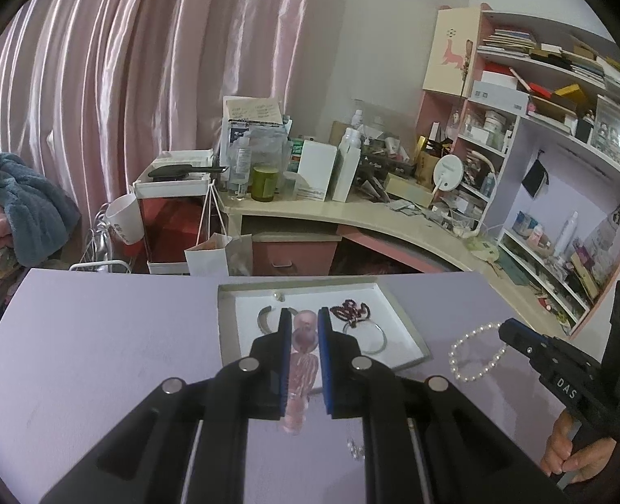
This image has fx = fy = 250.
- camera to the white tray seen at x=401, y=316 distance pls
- 16.1 in
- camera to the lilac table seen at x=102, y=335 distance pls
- 10.1 in
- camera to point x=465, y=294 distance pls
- 20.9 in
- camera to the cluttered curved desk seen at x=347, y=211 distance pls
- 32.1 in
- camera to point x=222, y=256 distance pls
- 24.4 in
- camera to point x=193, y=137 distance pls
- 31.4 in
